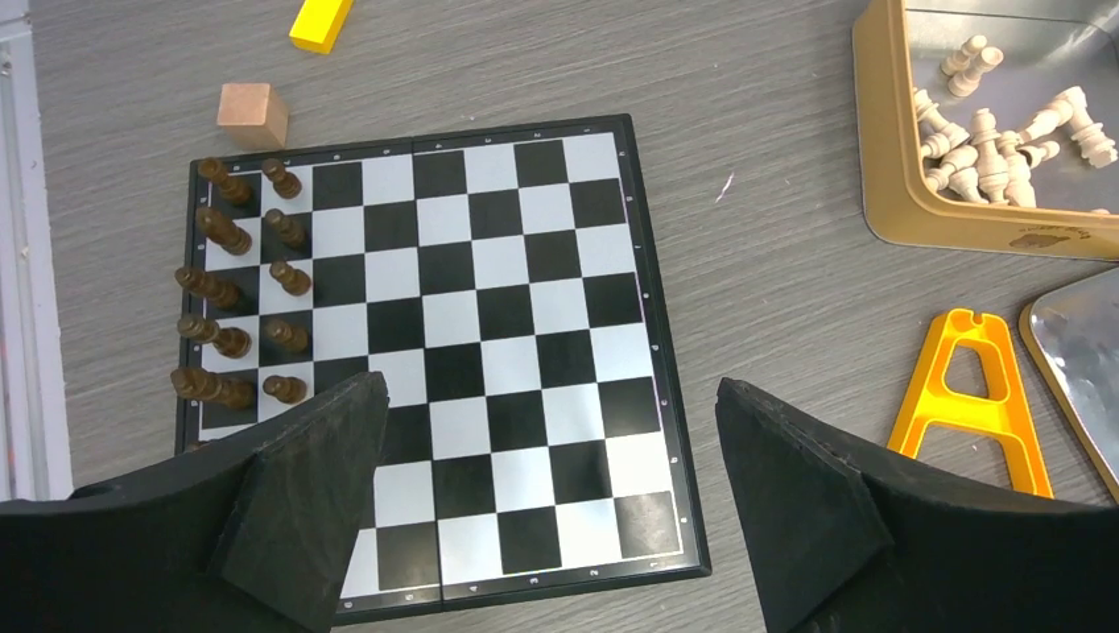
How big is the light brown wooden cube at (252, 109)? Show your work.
True span ≈ 4.1 cm
Endpoints: (252, 83), (252, 149)
Span in the image = 149 − 83 = 66 px
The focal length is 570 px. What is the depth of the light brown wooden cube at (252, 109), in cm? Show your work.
Depth = focal length × true span ÷ span in the image = 570 × 4.1 ÷ 66 = 35.4 cm
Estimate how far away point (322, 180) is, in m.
0.357
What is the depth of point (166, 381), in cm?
33.8
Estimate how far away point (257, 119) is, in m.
0.353
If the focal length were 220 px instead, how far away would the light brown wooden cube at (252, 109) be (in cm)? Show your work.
Depth = focal length × true span ÷ span in the image = 220 × 4.1 ÷ 66 = 13.7 cm
